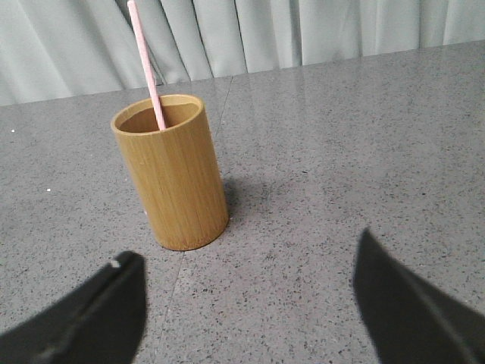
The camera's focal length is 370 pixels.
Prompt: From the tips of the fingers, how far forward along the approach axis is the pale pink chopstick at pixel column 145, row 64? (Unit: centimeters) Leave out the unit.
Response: 25

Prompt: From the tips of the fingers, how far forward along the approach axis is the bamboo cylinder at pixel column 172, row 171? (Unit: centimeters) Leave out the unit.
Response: 20

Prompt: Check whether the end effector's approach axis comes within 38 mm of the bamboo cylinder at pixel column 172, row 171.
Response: no

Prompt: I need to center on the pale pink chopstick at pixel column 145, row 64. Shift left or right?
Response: left

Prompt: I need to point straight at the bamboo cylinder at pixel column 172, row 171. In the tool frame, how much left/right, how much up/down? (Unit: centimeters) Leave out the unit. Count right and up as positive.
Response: [-6, -4]

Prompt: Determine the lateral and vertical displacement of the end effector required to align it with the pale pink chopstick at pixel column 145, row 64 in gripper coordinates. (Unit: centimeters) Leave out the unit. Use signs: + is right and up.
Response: [-9, 4]

